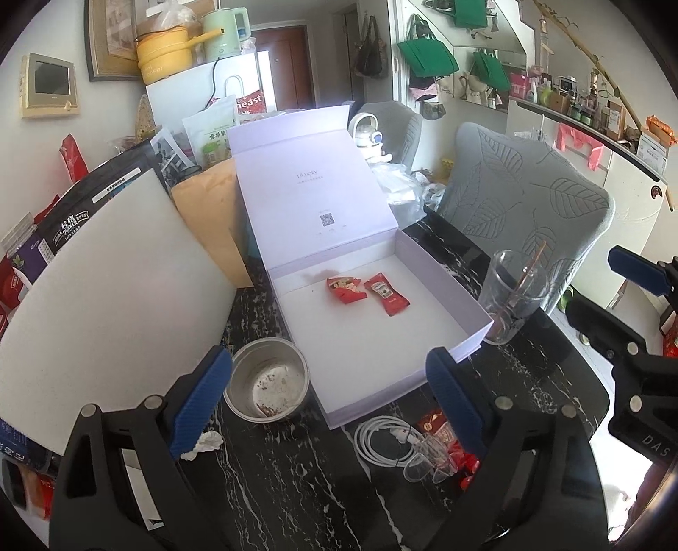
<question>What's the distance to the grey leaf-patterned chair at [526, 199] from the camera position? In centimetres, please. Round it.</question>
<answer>44 centimetres.</answer>
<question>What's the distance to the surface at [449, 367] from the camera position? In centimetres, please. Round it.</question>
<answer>9 centimetres.</answer>
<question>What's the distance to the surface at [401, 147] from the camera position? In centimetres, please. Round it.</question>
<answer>64 centimetres.</answer>
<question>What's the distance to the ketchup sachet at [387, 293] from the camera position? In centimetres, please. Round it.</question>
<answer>38 centimetres.</answer>
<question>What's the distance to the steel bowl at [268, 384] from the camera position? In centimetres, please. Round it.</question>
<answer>30 centimetres.</answer>
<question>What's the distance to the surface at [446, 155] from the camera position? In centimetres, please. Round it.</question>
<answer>213 centimetres.</answer>
